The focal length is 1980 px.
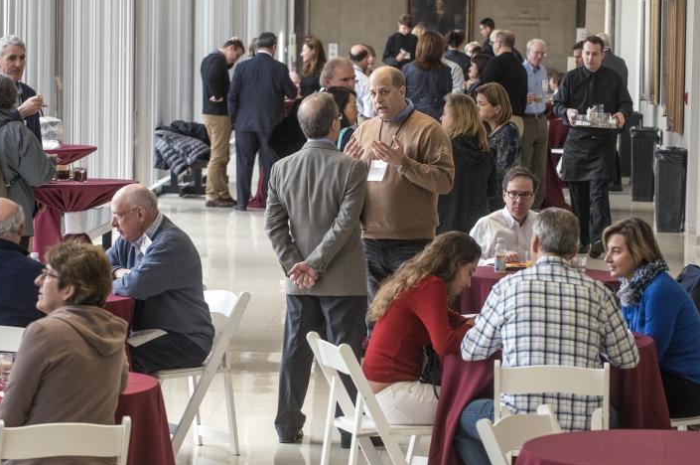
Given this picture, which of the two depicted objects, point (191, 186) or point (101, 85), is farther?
point (191, 186)

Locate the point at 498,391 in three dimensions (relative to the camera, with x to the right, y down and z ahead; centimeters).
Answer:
(44, 48, 590)

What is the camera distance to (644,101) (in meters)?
28.7

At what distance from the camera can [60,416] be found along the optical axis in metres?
5.19

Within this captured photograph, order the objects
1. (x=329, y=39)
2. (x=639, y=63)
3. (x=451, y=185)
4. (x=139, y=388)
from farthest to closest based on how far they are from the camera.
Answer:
1. (x=329, y=39)
2. (x=639, y=63)
3. (x=451, y=185)
4. (x=139, y=388)

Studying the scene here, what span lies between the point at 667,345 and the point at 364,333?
156cm

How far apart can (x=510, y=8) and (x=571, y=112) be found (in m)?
26.7

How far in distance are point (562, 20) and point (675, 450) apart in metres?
37.2

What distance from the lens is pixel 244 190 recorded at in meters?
19.7

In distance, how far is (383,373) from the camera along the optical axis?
6829mm

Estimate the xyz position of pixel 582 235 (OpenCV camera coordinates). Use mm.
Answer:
(1863, 28, 15839)

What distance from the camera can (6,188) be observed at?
392 inches

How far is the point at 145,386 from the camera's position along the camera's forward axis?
19.5ft

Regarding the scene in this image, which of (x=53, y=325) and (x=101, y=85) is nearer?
(x=53, y=325)

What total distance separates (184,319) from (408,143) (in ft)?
5.46

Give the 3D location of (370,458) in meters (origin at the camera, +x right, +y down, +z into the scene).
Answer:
(0.07, 0.78, 6.86)

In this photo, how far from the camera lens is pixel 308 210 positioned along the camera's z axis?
8021 millimetres

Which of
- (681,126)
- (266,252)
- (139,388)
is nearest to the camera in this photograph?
(139,388)

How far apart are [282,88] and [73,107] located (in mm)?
4043

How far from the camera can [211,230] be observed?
17.9m

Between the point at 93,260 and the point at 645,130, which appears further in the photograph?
the point at 645,130

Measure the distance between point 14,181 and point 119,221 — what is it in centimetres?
248

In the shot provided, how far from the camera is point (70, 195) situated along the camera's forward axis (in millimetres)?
11116
